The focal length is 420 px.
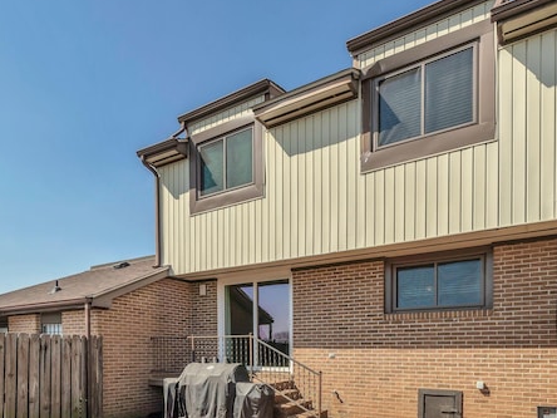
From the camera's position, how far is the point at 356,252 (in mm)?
7666

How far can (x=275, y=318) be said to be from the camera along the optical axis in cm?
957

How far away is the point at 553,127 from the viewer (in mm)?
5713

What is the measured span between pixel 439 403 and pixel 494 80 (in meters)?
5.26

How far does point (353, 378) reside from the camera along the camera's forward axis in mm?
8016

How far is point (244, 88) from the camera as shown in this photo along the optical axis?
9.30m

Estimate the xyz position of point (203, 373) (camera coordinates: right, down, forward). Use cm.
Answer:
(-141, 310, 782)

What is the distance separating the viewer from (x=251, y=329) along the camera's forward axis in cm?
991

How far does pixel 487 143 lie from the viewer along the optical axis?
6.20m

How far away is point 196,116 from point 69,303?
509 cm

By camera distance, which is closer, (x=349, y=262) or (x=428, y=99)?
(x=428, y=99)

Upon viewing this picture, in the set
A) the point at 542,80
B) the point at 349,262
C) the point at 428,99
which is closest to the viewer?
the point at 542,80

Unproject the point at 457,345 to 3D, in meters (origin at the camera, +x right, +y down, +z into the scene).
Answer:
(3.01, 2.31, 7.03)

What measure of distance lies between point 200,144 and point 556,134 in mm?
7121

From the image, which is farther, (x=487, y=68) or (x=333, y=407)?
(x=333, y=407)

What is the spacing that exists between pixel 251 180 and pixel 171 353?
4.71 m

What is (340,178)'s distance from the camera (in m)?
7.61

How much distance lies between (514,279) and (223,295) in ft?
20.8

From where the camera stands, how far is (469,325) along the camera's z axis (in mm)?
6956

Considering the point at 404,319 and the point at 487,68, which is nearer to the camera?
the point at 487,68

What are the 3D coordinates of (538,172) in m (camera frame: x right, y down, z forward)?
(3.52, -0.49, 5.76)

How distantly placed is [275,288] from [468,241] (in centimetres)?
435

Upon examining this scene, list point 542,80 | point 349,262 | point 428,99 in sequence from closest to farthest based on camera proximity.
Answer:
point 542,80, point 428,99, point 349,262
